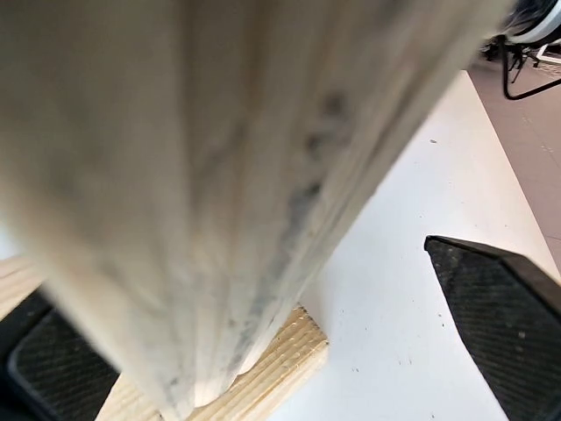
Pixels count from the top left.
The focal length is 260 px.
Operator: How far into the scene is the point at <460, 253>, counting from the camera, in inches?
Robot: Its depth is about 3.1 inches.
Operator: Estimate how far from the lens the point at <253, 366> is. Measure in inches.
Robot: Around 4.6 inches.
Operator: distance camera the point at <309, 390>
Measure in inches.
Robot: 5.3 inches.
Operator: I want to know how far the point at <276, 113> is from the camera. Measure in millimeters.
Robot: About 53 millimeters.
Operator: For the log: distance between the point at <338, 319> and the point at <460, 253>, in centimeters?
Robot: Close to 9.5 centimeters.
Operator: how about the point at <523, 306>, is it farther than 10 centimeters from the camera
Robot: no
